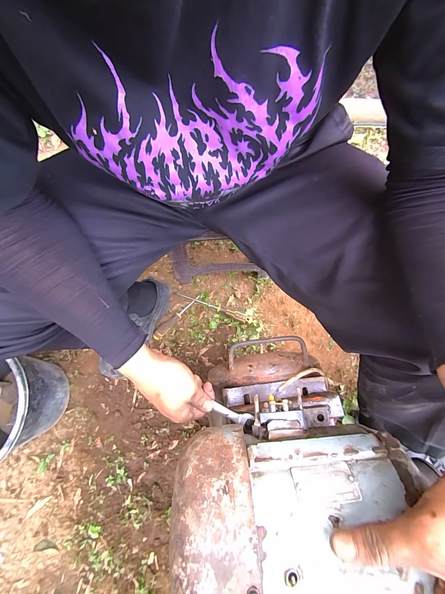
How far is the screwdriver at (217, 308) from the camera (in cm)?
76.1
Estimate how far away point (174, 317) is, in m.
0.75
